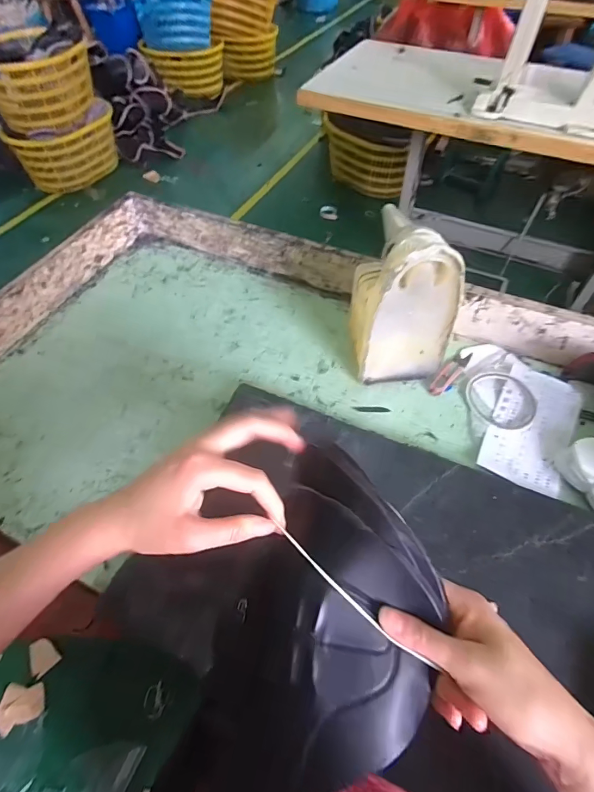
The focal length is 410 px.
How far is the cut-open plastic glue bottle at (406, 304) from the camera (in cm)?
51.7
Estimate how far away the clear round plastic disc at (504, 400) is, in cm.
55.2
